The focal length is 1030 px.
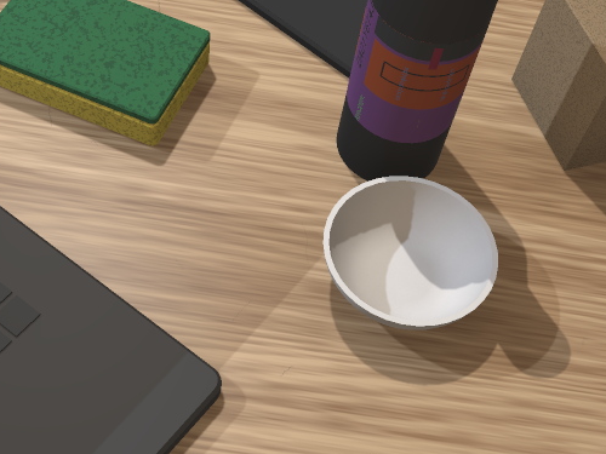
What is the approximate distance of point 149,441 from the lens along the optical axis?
1.526 feet

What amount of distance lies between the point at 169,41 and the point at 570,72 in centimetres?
22.4

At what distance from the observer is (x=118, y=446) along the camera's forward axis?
1.516 feet

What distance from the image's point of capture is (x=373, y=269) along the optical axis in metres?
0.54

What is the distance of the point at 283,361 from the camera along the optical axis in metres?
0.51

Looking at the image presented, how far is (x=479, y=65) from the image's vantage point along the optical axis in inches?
24.98

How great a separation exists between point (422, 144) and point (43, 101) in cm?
21.4

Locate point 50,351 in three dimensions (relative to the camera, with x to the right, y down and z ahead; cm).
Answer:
(-12.0, 5.9, 48.4)

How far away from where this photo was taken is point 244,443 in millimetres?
483

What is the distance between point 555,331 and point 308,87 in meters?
0.20

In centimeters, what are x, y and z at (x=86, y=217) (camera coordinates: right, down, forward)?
(-11.5, -0.5, 54.1)

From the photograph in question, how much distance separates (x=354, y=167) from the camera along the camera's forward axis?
0.57 m

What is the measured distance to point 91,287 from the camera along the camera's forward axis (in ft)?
1.66

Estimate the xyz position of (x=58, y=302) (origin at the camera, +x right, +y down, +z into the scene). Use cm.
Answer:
(-12.0, 3.7, 49.9)

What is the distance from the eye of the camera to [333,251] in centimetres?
52.6
